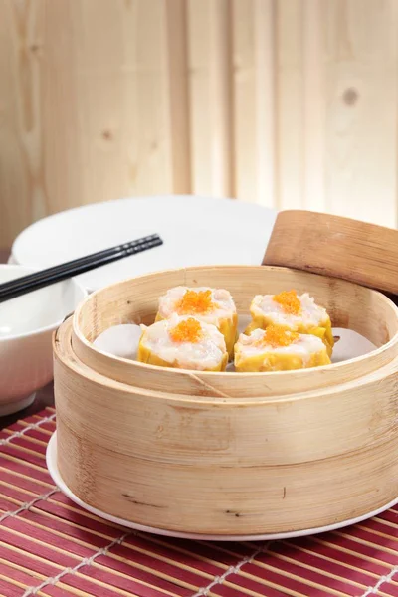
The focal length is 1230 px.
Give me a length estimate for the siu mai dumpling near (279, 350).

around 1.8 inches

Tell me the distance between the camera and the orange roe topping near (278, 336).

around 23.6 inches

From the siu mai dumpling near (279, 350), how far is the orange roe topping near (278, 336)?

around 0.3 inches

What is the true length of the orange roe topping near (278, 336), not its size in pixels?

around 0.8 inches

